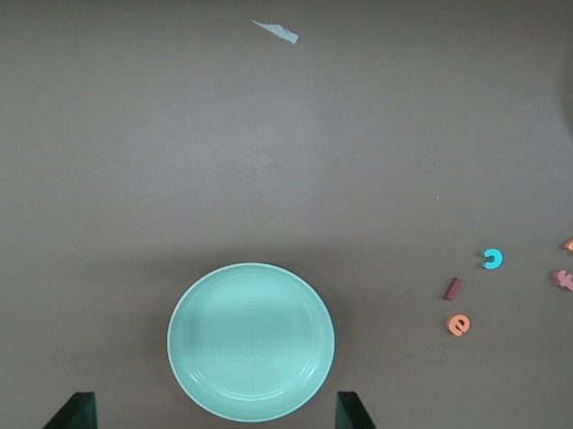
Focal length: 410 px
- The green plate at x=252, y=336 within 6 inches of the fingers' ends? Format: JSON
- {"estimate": false}
